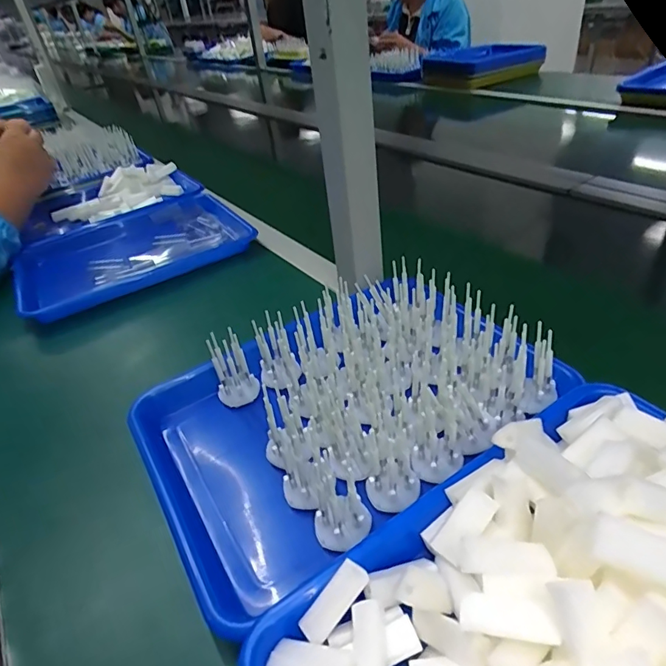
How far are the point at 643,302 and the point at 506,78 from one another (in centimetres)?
79.8

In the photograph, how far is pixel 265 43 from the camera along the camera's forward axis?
2.276 m

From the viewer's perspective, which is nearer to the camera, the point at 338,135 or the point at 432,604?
the point at 432,604

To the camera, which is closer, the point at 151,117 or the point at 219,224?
the point at 219,224

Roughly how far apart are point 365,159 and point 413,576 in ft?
1.245

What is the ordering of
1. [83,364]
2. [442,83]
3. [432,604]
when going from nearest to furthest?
1. [432,604]
2. [83,364]
3. [442,83]

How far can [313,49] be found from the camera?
1.363 ft

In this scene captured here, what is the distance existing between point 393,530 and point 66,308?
51.9 cm

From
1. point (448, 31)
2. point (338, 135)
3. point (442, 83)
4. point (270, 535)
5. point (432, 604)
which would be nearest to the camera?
point (432, 604)

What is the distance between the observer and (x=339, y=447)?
36.9 centimetres

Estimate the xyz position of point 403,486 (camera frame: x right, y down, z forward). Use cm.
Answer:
(5.1, 11.1, 34.3)

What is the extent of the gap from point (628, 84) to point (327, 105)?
1.078 metres

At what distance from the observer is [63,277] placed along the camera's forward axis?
2.460 feet

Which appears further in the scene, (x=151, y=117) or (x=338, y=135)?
(x=151, y=117)

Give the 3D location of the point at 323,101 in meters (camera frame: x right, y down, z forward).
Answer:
(-0.009, -0.210, 0.430)

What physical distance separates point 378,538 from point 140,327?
431mm

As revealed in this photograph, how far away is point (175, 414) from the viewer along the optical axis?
1.440 ft

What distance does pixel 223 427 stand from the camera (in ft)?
1.418

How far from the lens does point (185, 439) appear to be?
0.427 meters

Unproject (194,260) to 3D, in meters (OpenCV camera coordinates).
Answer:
(-0.197, -0.104, 0.674)

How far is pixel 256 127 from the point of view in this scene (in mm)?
2405

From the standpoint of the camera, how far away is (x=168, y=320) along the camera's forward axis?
605mm

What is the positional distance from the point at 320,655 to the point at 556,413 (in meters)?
0.233
